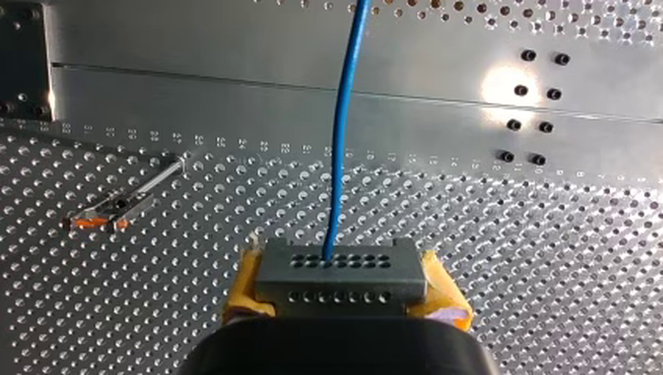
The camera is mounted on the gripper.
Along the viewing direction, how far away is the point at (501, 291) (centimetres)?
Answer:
The point at (501, 291) sits about 48.5 cm away.
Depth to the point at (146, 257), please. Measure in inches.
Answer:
18.5 in, roughly.
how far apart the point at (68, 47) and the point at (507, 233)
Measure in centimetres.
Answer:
Somewhere around 43.8 cm.
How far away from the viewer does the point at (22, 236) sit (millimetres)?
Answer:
Its depth is about 462 mm.
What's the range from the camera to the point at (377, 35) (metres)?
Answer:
That's 0.407 m.
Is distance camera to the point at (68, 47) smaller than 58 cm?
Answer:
Yes.
